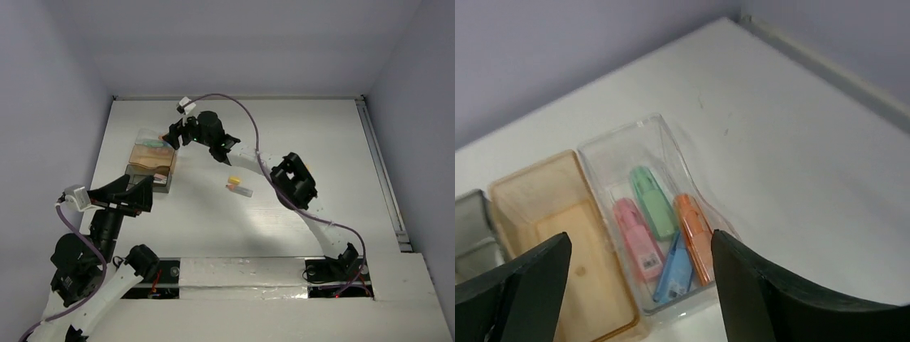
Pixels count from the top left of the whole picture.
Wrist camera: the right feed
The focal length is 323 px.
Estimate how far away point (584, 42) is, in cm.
41.0
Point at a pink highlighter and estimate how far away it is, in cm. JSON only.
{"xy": [636, 238], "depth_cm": 27.8}
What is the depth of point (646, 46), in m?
0.456
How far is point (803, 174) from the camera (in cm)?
31.0
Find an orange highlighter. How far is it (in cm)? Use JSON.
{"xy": [692, 236], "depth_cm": 25.4}
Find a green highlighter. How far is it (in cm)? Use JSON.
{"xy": [652, 202], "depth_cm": 29.9}
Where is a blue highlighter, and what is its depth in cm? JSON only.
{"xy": [674, 273], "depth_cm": 25.0}
